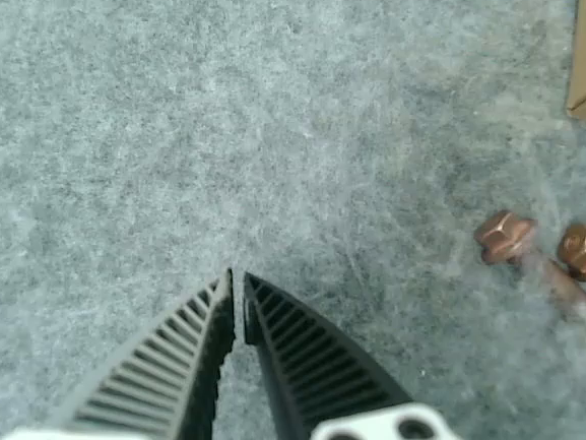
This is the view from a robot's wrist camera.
I'd like the distance from the camera to the spot at pixel 57,38. Give it in centimetres. Reply in plain English.
Answer: The spot at pixel 57,38 appears at a camera distance of 18.2 cm.
From this vantage point, how far off is the spot at pixel 504,300, in centimetres? Reply in plain English.
Answer: The distance from the camera to the spot at pixel 504,300 is 15.7 cm.
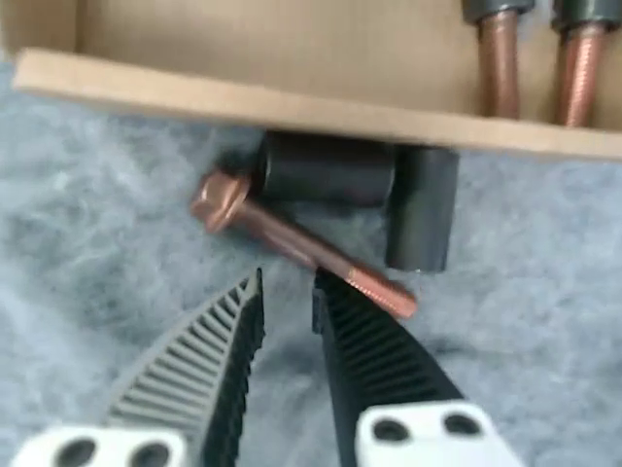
I'd like the distance from the camera to the spot at pixel 374,95. Give it in centimetres. Reply in plain English.
Answer: The spot at pixel 374,95 appears at a camera distance of 12.6 cm.
From this vantage point, how far off is the spot at pixel 199,133, in centimetres? Reply in plain English.
Answer: The distance from the camera to the spot at pixel 199,133 is 11.8 cm.
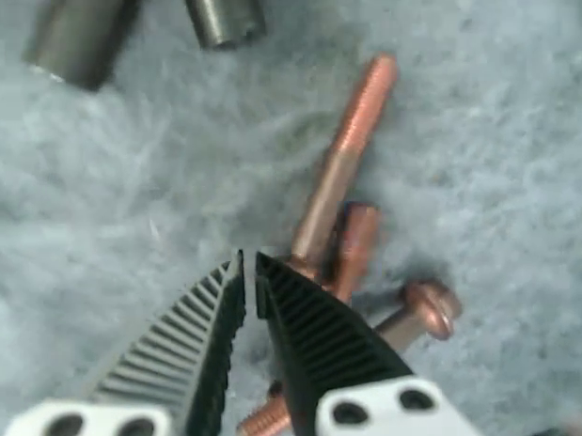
I'd like the distance from the camera to the spot at pixel 126,126. Give it in centimetres. Reply in plain English.
Answer: The spot at pixel 126,126 appears at a camera distance of 11.6 cm.
From this vantage point, how far off is the spot at pixel 243,365, in centimetres? Reply in plain English.
Answer: The distance from the camera to the spot at pixel 243,365 is 13.7 cm.
